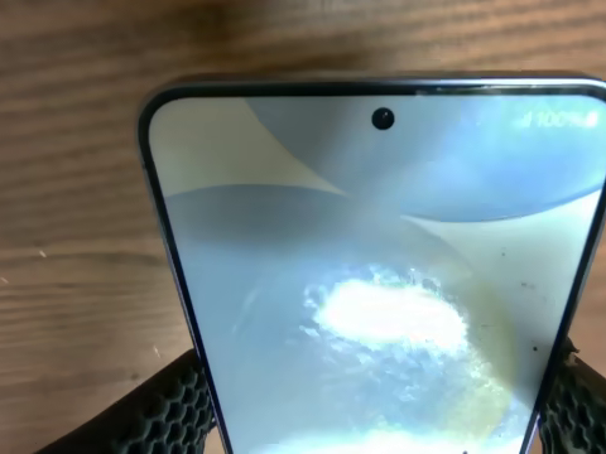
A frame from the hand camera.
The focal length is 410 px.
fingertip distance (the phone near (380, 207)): 0.047 m.
